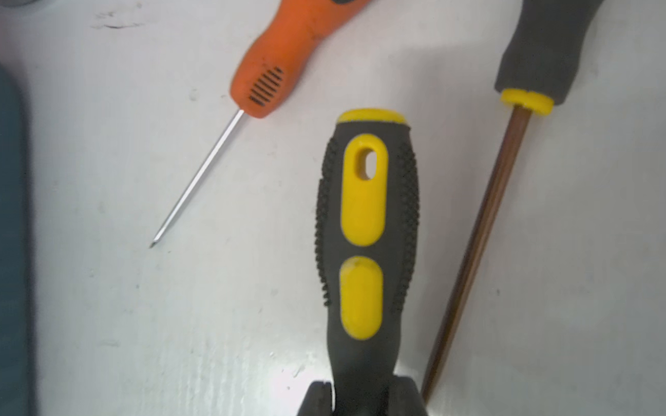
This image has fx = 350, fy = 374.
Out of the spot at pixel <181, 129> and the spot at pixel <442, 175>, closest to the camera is the spot at pixel <442, 175>.
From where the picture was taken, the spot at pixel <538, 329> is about 9.9 cm away.
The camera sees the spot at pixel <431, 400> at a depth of 11.1 cm.
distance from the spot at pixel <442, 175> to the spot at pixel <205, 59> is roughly 10.4 cm
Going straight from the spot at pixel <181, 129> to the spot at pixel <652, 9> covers 15.9 cm.
